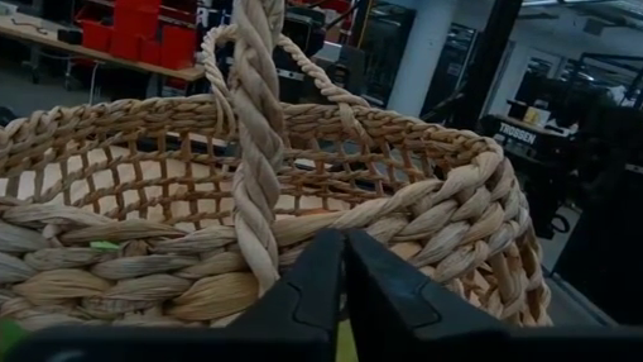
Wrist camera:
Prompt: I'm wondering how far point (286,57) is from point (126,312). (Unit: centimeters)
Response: ~53.5 cm

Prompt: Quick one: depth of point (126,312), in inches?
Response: Maybe 4.5 in.

